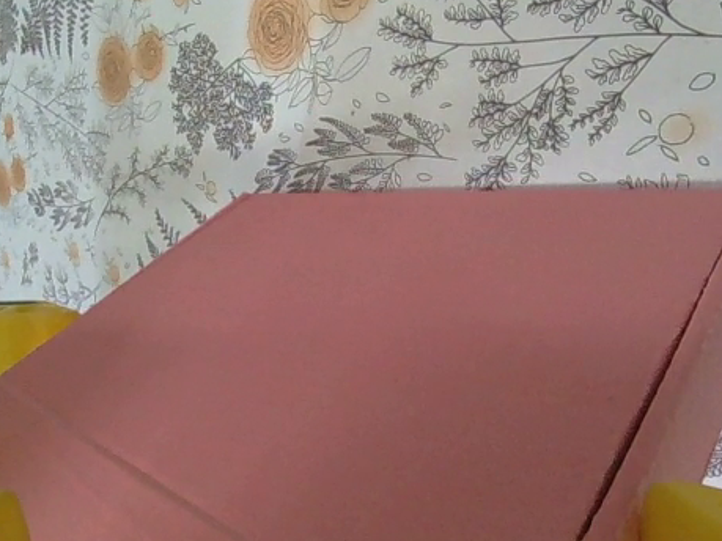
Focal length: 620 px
Operator: please estimate depth for point x=219, y=140
Roughly is fine.
Robot: 31 cm.
Operator: How far does point x=431, y=58 lie from the point of view of this shot? Roughly is fine.
Robot: 23 cm.
Operator: Is point x=535, y=335 at a shallower depth than point x=294, y=158?
Robot: Yes.
Operator: Is point x=263, y=312 at a shallower depth than point x=129, y=222?
Robot: Yes.
Operator: How far into the scene is point x=203, y=43, counting from the camera? Roughly is fine.
Robot: 31 cm.
Operator: I'd like to know the distance between point x=294, y=158 and point x=219, y=140. Roughly is fine.
Robot: 6 cm.
